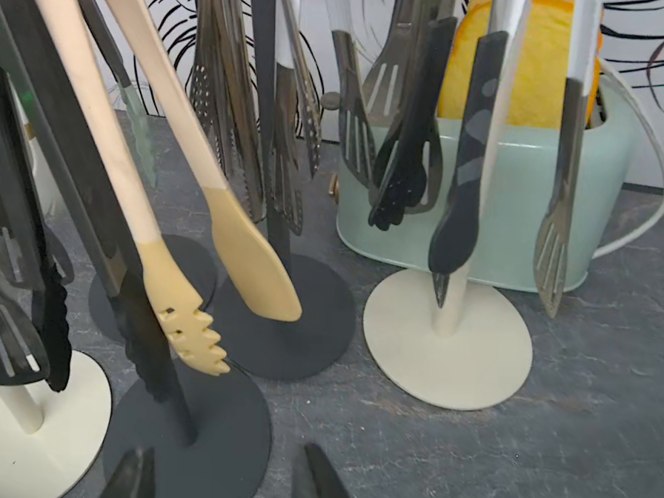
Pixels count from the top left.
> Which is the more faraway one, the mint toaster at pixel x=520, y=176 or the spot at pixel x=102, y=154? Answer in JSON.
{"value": "mint toaster at pixel x=520, y=176"}
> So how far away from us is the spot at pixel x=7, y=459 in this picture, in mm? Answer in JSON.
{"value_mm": 394}
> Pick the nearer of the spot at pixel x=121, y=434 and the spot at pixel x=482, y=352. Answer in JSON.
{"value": "spot at pixel x=121, y=434"}
